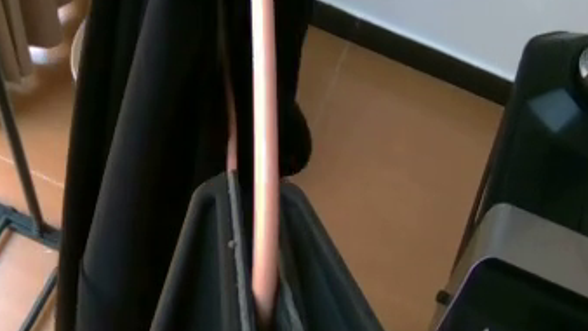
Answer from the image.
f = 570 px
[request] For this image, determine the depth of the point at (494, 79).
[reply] 1.69 meters.
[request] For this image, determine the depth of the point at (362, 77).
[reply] 1.68 meters.
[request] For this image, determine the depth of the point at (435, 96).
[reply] 1.71 meters.
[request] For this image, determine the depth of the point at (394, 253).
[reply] 1.40 meters.
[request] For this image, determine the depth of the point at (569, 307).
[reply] 0.42 meters.
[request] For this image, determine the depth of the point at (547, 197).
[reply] 0.47 meters.
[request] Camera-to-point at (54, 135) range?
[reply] 1.33 meters.
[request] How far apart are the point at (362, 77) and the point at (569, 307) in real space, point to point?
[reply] 1.30 meters.
